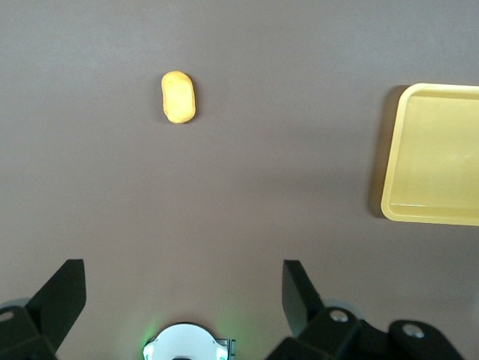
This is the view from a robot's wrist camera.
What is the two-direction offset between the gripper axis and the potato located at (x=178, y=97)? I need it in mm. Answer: left by 37 millimetres / up by 124 millimetres
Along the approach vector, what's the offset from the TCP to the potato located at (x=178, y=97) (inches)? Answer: 16.4 inches
